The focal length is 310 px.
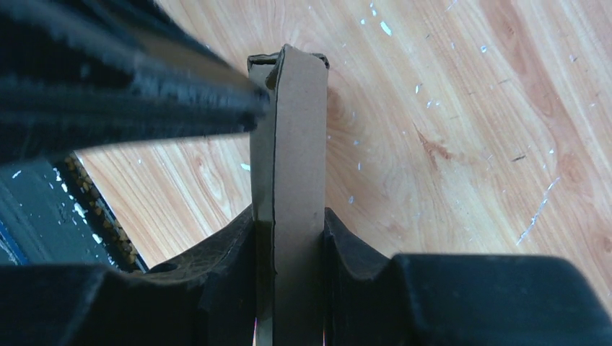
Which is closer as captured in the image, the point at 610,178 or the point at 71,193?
the point at 610,178

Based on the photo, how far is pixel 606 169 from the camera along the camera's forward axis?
17.0 centimetres

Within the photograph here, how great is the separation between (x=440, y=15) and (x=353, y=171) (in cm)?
9.8

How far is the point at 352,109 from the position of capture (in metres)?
0.181

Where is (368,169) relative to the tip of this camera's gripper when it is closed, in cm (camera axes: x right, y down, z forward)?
(4.5, -1.9, 3.7)

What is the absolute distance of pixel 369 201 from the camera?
0.189 meters

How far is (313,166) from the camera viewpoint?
0.107m

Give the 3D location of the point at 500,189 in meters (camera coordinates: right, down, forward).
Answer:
(0.115, 0.011, 0.179)

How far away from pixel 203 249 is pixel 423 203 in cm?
14.0

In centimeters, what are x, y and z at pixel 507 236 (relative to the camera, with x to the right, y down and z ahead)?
(12.2, 3.9, 18.2)

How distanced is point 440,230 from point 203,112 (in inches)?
6.57

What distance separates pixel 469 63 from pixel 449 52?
0.013m

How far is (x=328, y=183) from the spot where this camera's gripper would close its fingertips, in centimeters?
4.7

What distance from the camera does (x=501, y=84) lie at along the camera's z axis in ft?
0.557

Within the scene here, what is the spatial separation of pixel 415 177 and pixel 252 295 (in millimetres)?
120

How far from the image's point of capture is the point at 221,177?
7.78 inches

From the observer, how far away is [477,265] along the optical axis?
34mm

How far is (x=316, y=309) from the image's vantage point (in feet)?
0.362

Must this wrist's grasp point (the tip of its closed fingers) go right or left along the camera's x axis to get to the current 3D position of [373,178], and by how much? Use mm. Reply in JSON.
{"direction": "right", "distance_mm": 48}

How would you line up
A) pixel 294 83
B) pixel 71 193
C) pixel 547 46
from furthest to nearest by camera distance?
pixel 71 193
pixel 547 46
pixel 294 83

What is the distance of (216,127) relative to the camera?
7.1cm

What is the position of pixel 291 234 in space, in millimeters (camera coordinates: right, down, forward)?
(-4, 22, 105)

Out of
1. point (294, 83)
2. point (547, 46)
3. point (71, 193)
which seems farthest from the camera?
point (71, 193)

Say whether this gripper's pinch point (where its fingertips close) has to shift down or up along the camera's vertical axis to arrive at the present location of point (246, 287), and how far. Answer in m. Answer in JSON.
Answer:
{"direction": "down", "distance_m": 0.019}

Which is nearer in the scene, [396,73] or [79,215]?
[396,73]

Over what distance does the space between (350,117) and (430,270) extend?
0.510ft

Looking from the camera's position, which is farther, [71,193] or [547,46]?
[71,193]
